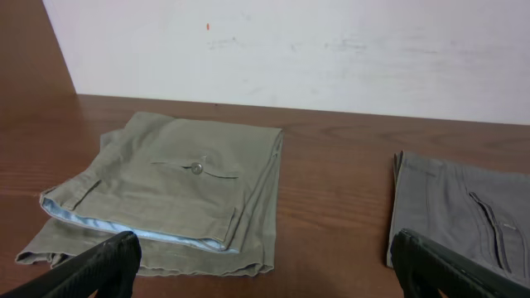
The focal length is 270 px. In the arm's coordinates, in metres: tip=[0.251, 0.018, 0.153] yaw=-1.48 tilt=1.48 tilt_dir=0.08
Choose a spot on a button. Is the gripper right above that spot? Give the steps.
Button: at (195, 165)
Spot straight below the gripper: below the image
Gap right in the image ≈ -0.091 m
Gap up in the image ≈ 0.241 m
Image right, in the arm's axes = (cos(yaw), sin(yaw)) = (cos(-1.48), sin(-1.48)) = (0.091, -0.996)
Image up, in the arm's axes = (-sin(yaw), cos(yaw)) = (0.996, 0.091)
Move = gap right × image right + gap up × image up = -0.091 × (0.091, -0.996) + 0.241 × (0.996, 0.091) = (0.232, 0.113) m
New position = tip + move = (0.251, 0.018) + (0.232, 0.113) = (0.483, 0.131) m
Distance to move = √(0.232² + 0.113²) = 0.258 m
Lined up (within 0.02 m)? 0.258 ≥ 0.02, so no
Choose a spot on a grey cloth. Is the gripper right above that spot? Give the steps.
Grey cloth: at (141, 189)
Spot straight below the gripper: below the image
Gap right in the image ≈ -0.146 m
Gap up in the image ≈ 0.190 m
Image right, in the arm's axes = (cos(yaw), sin(yaw)) = (cos(-1.48), sin(-1.48)) = (0.091, -0.996)
Image up, in the arm's axes = (-sin(yaw), cos(yaw)) = (0.996, 0.091)
Move = gap right × image right + gap up × image up = -0.146 × (0.091, -0.996) + 0.190 × (0.996, 0.091) = (0.176, 0.163) m
New position = tip + move = (0.251, 0.018) + (0.176, 0.163) = (0.427, 0.181) m
Distance to move = √(0.176² + 0.163²) = 0.240 m
Lined up (within 0.02 m)? 0.240 ≥ 0.02, so no
